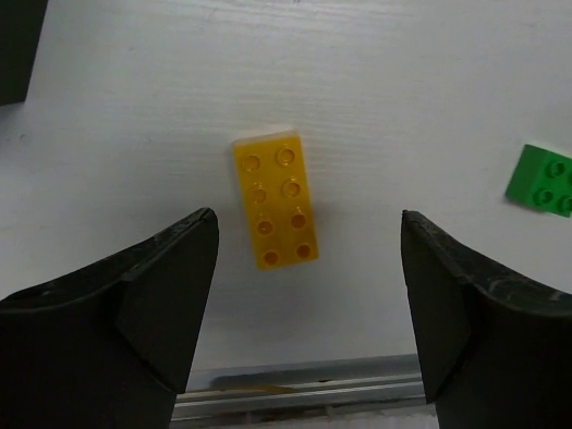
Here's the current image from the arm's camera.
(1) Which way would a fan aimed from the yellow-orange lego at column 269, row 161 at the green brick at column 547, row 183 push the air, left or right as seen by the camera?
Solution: right
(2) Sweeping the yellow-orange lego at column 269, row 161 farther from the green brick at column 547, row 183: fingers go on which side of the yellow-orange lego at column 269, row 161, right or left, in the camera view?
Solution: right
